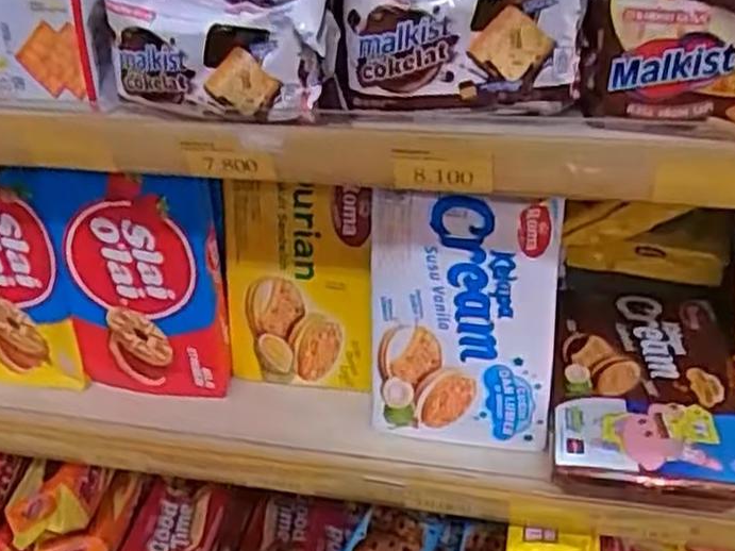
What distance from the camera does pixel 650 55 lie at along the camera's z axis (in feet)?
1.294

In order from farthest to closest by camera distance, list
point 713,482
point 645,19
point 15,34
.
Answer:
point 713,482 > point 15,34 > point 645,19

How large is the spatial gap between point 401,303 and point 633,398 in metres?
0.170

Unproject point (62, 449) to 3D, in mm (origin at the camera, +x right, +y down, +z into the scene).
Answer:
(-228, 129, 621)

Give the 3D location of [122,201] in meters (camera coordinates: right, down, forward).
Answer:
(-0.173, -0.052, 0.577)

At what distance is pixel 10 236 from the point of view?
62.5 centimetres

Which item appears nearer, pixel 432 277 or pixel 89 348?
pixel 432 277

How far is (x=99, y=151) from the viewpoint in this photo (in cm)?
47.2

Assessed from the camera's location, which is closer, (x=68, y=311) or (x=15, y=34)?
(x=15, y=34)

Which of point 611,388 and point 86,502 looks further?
point 86,502

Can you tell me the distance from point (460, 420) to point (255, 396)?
17.2 cm

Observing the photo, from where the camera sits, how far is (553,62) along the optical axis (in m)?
0.405

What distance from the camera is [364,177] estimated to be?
44.1cm

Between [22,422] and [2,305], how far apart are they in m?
0.098

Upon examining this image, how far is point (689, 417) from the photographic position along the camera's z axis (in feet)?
1.822

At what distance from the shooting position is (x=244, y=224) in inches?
24.29

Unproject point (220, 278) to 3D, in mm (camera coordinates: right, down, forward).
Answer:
(-110, 1, 618)

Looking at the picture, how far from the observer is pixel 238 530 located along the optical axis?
79.2cm

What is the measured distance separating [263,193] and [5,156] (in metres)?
0.184

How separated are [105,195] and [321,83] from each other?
21.6 centimetres

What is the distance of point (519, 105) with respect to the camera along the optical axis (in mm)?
421

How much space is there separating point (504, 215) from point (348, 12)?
16.8cm

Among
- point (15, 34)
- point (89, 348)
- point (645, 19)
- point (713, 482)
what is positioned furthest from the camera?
point (89, 348)
